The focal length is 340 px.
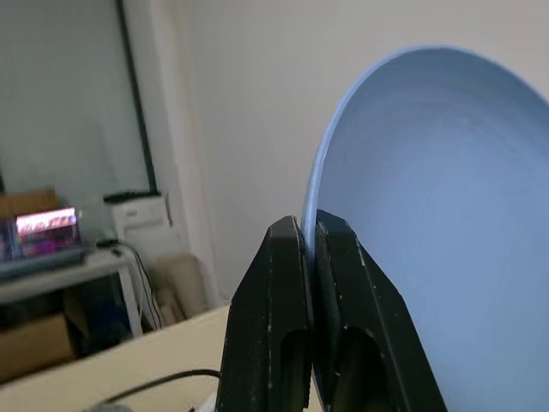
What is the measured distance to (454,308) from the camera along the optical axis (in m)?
0.134

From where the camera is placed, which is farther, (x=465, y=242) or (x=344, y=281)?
(x=465, y=242)

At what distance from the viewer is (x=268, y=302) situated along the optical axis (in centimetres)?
6.3

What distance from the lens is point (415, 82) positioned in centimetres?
13.5

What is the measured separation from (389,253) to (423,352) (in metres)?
0.070

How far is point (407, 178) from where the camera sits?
5.40 inches

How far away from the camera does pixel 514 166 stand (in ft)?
0.528

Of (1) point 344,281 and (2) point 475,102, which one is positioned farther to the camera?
(2) point 475,102

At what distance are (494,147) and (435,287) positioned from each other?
0.255 ft

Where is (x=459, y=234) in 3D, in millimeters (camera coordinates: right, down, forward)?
(82, 13, 145)

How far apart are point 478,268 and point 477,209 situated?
2.7 centimetres

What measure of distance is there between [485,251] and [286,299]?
0.127 m

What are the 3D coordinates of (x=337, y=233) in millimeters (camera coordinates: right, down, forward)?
(15, 6, 76)

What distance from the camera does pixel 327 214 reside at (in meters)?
0.087

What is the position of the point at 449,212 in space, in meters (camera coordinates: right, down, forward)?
(0.077, 0.003, 0.145)

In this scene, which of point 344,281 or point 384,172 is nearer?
point 344,281

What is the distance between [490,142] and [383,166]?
67mm

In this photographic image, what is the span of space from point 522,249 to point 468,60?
0.292 feet

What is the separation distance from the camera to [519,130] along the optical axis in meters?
0.159

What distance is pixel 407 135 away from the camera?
139 mm

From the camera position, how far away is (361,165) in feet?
0.413
